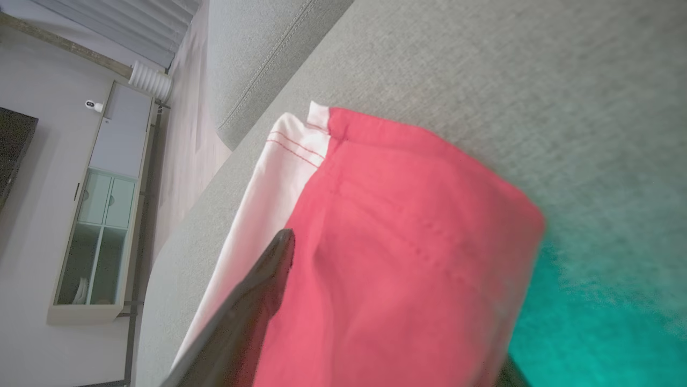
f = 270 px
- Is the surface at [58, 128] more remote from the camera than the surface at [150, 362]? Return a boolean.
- true
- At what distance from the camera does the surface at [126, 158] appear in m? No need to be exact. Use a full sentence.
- The camera is separated from the surface at [126, 158] by 2.0 m.
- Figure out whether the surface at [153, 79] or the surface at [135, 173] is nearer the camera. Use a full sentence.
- The surface at [135, 173] and the surface at [153, 79] differ in depth, and the closer of them is the surface at [135, 173].
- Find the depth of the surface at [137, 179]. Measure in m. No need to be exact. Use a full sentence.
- The estimated depth of the surface at [137, 179] from the camera is 2.0 m.
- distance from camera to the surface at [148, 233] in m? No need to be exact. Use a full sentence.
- In this image, the depth of the surface at [148, 233] is roughly 2.1 m.
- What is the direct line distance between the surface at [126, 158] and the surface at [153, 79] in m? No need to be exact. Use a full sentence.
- The real-world distance between the surface at [126, 158] and the surface at [153, 79] is approximately 1.2 m.
